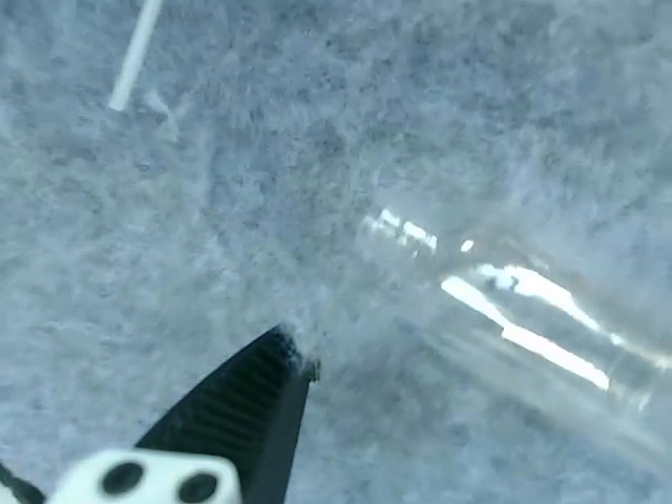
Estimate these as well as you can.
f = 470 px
pixel (143, 247) z-depth: 15.1 centimeters
pixel (458, 102) z-depth: 12.0 centimeters
pixel (61, 128) z-depth: 13.7 centimeters
